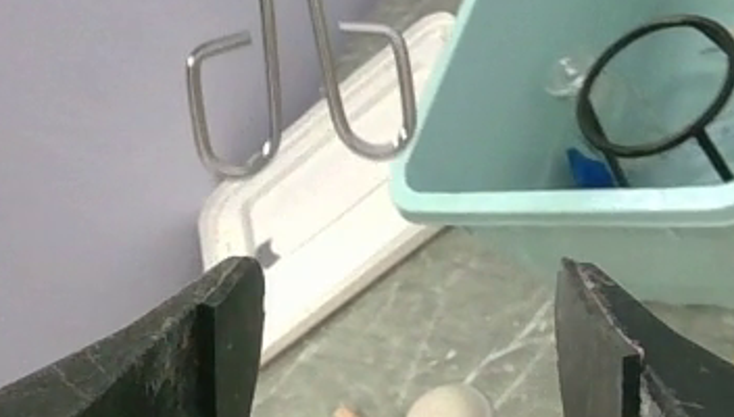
Camera-to-pixel 359,361 range?
62.9 centimetres

Please identify which of pixel 157,32 and pixel 301,399 is nearest the camera.
pixel 301,399

Measure how far pixel 359,361 and pixel 301,399 are from each other.
5.3 centimetres

For this image, determine the depth of pixel 288,188.
79.4 centimetres

What's the camera depth reading for pixel 712,7?
58.8 centimetres

